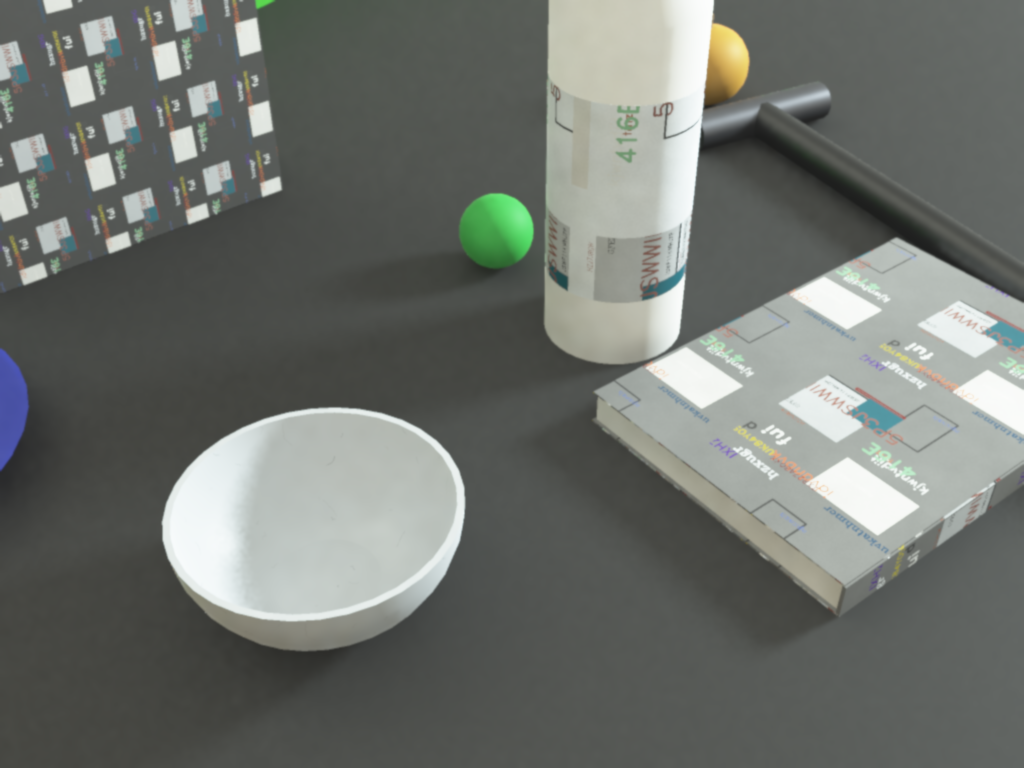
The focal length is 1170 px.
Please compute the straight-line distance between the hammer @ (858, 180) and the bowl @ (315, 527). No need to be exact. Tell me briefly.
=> Straight line: 17 inches.
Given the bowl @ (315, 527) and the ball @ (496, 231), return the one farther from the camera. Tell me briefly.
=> Looks like the ball.
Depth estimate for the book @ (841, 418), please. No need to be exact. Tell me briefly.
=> 22 inches from the camera.
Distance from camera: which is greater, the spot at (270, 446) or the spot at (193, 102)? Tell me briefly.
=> I think the spot at (193, 102).
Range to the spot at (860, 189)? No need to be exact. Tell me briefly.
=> Looks like 29 inches.
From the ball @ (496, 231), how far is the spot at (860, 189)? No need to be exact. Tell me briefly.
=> It comes to 10 inches.
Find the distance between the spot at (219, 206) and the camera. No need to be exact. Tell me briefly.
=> The camera is 30 inches from the spot at (219, 206).
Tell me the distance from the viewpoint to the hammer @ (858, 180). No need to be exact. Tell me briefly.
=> The hammer @ (858, 180) sits about 29 inches away.
